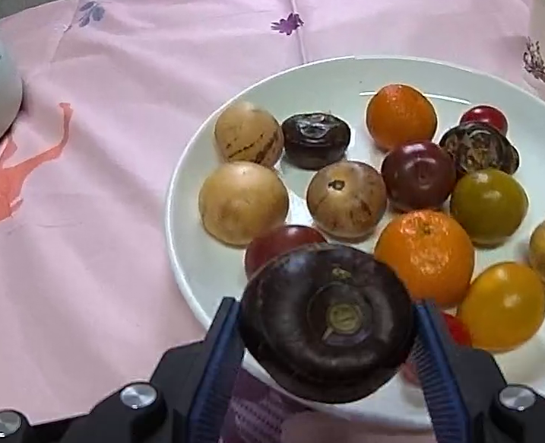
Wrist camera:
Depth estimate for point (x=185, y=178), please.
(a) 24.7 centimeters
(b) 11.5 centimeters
a

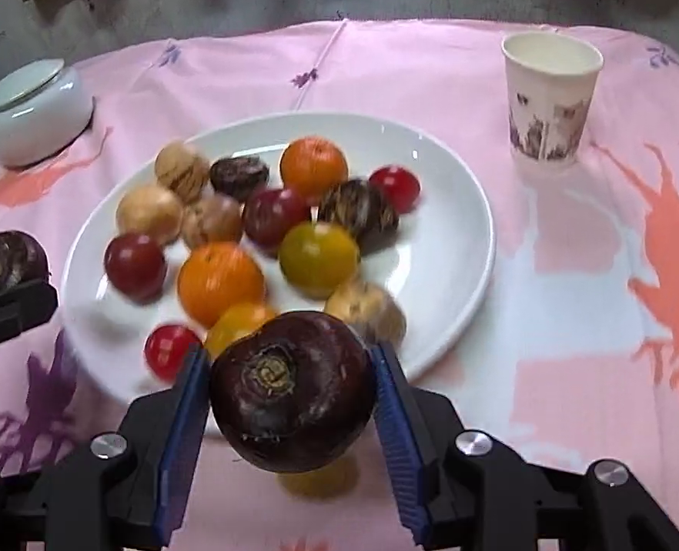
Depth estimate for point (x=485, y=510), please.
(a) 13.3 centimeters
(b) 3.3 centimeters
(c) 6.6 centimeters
c

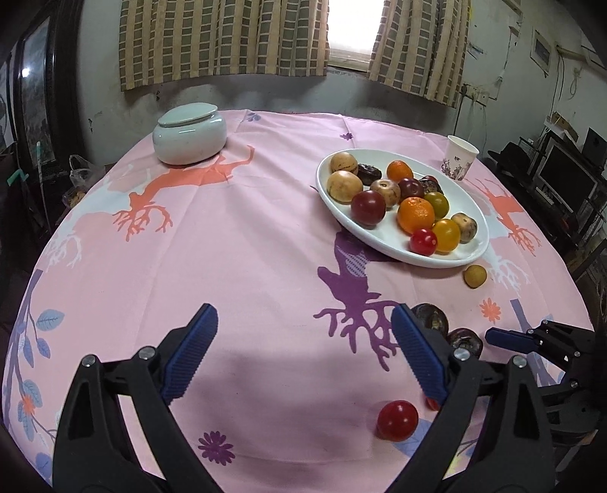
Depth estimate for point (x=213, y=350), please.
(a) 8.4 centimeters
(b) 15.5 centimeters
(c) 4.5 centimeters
b

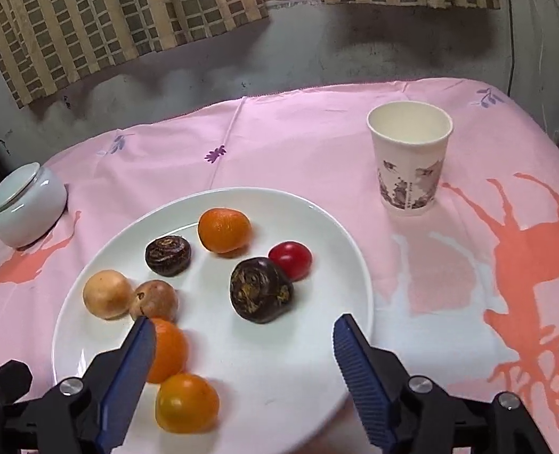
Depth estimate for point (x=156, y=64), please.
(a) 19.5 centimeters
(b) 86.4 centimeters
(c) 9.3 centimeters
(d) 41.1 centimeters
b

